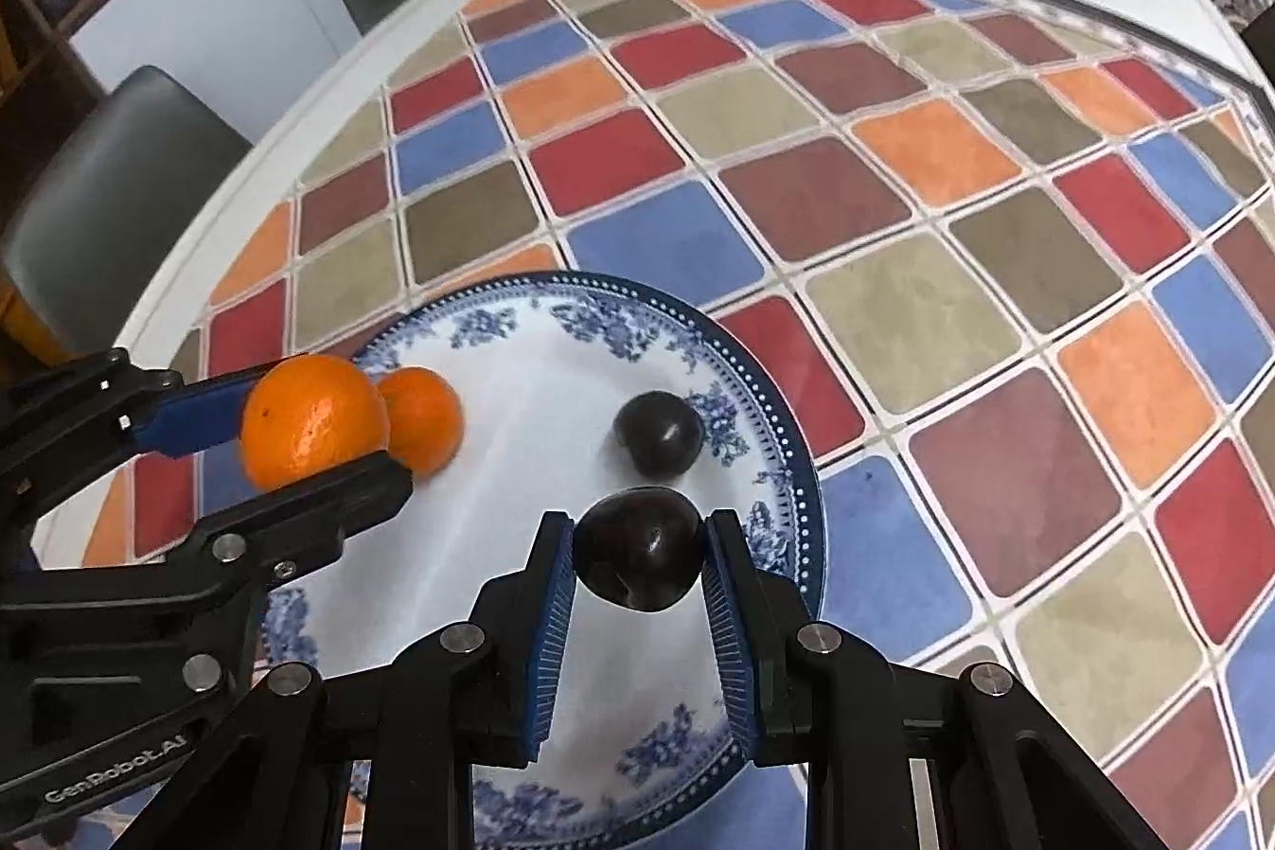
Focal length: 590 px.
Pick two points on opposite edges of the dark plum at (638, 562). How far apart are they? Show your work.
Actual span: about 2.5 cm
Endpoints: (638, 487), (638, 610)
Span in pixels = 610 - 487 = 123 px
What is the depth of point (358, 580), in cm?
19.8
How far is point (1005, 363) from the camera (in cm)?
19.2
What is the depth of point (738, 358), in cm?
19.9
